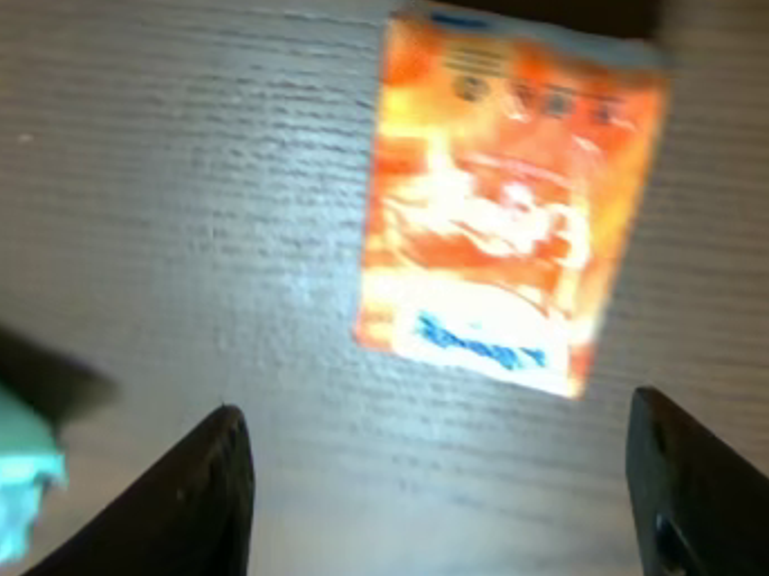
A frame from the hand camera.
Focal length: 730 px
<question>Width of the small orange packet at [521, 101] please. (Unit: cm) No need to be exact. Number only.</question>
<answer>5</answer>
<question>how long the small orange packet at [521, 101] in real life
(Unit: cm) No need to be exact. Number only.</question>
<answer>7</answer>
<question>From where this photo was taken, how far away is the small orange packet at [521, 101] in cm? No need to be exact. Number only.</question>
<answer>13</answer>
